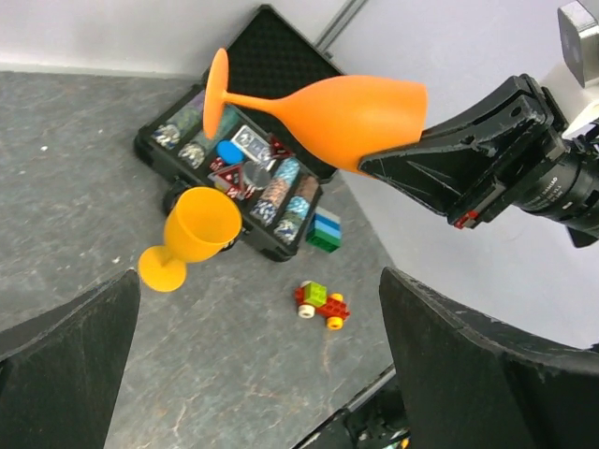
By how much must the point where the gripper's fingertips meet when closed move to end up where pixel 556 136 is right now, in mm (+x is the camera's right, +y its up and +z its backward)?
(172, 74, -113)

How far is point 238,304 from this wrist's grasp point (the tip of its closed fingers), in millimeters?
515

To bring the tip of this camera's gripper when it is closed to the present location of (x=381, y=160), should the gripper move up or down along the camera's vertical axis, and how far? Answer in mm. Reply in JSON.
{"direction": "up", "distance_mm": 68}

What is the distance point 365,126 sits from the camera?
0.309m

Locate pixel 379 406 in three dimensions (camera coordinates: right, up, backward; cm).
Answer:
(13.3, -30.5, -68.7)

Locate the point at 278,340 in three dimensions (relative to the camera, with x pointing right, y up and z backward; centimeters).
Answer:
(-3.6, -18.9, -66.0)

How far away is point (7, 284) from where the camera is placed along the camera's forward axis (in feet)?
1.502

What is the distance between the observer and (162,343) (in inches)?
21.30

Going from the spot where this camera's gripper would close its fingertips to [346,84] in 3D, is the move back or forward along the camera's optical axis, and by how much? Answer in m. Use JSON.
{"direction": "forward", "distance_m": 0.168}

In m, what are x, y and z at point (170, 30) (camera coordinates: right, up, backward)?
(-0.242, 0.364, -0.738)

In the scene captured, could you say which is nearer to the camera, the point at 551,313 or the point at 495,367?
the point at 495,367

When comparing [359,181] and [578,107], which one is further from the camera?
[359,181]

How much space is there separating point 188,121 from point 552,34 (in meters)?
0.639

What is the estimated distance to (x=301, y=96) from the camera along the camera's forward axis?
0.322 m

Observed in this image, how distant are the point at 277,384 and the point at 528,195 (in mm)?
458

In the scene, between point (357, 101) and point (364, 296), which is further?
point (364, 296)

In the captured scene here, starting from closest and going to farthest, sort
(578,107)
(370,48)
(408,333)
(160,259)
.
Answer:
(408,333) < (578,107) < (160,259) < (370,48)

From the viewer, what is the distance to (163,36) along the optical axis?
2.438 feet

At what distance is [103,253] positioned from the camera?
54.9cm

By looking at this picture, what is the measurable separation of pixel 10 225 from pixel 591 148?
2.007 ft

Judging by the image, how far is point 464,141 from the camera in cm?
29.1

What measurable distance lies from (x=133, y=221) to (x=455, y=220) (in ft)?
1.539

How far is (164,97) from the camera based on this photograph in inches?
30.19

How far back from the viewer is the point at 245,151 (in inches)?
29.32

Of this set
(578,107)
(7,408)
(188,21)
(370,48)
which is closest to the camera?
(7,408)

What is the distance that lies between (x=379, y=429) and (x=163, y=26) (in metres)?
0.793

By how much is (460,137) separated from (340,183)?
0.689 meters
